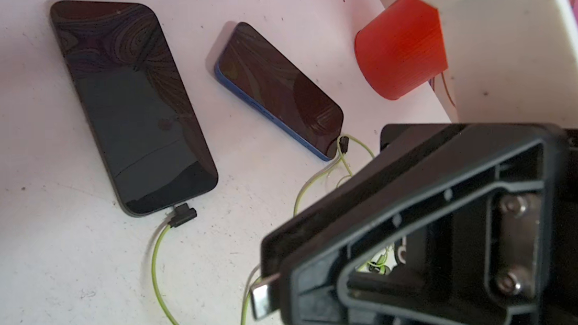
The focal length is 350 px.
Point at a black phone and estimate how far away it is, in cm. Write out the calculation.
Pixel: (115, 51)
Opposite edges: (97, 1), (174, 204)
Span in the image = √((174 - 97)² + (204 - 1)²) = 217 px
Real span ≈ 14.9 cm
Distance = focal length × real span / span in the image = 350 × 14.9 / 217 = 24.0 cm
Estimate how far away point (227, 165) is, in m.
0.289
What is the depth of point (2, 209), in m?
0.189
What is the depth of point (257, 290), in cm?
8.4
